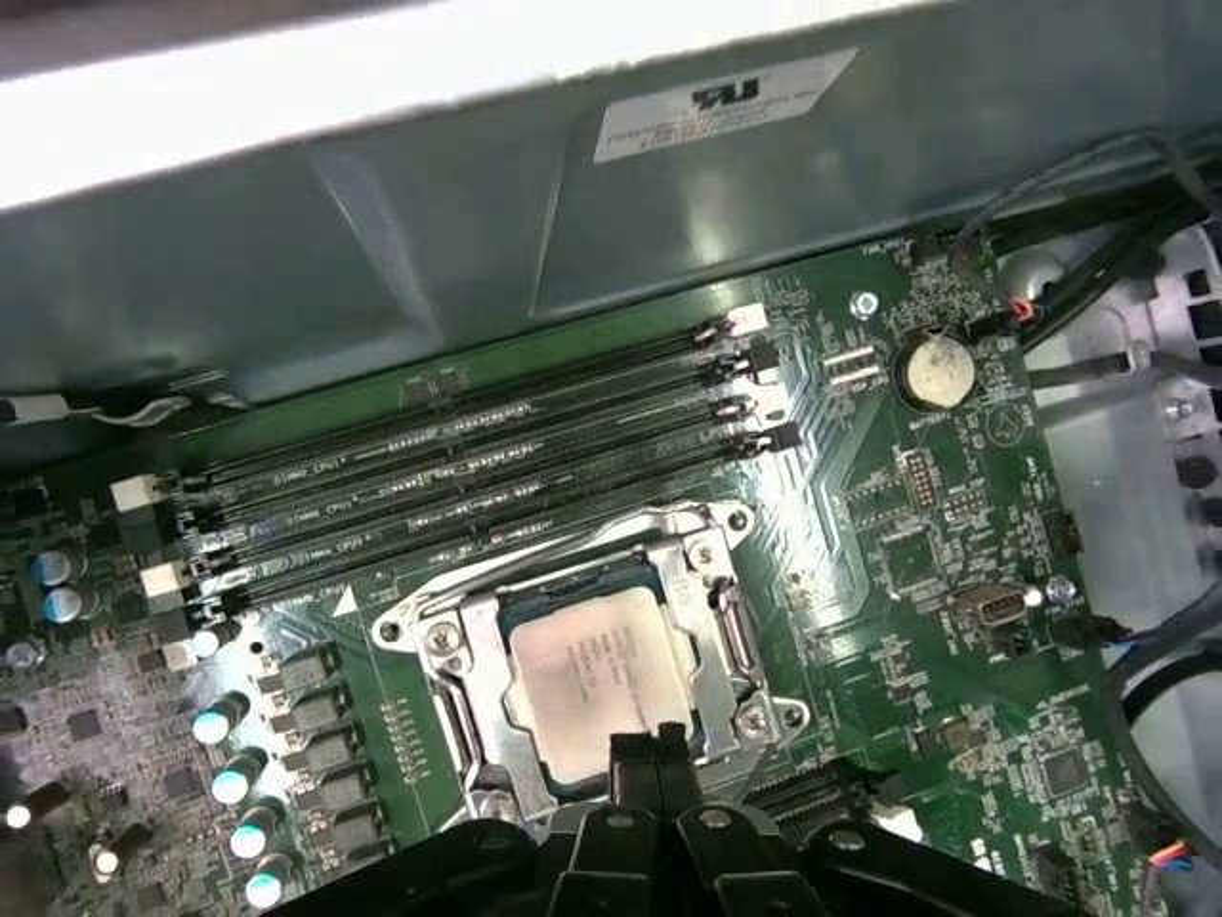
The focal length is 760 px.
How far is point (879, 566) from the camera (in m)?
0.210
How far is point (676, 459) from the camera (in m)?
0.199
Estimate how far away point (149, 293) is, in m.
0.102
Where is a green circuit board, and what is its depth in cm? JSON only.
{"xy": [902, 507], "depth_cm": 21.2}
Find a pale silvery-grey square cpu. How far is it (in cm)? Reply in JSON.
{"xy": [604, 667], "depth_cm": 19.1}
